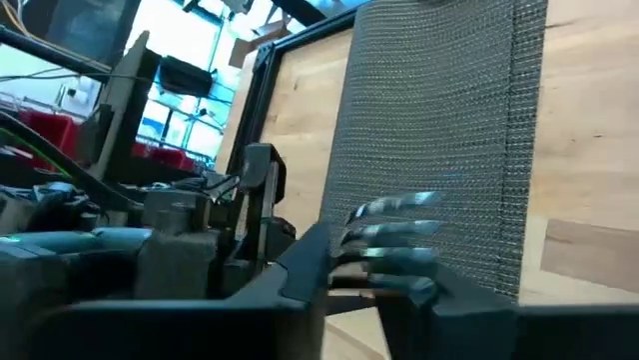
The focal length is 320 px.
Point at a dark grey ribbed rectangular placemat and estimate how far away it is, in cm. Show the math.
Location: (435, 128)
Endpoints: (335, 128), (531, 148)
Size in pixels = sqrt((531 - 335)**2 + (148 - 128)**2) = 197 px
Physical size ~ 22.9 cm
Depth = focal length * physical size / size in pixels = 320 * 22.9 / 197 = 37.2 cm
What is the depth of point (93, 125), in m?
0.89
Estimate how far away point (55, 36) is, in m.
2.63
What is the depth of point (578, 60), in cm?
28.7
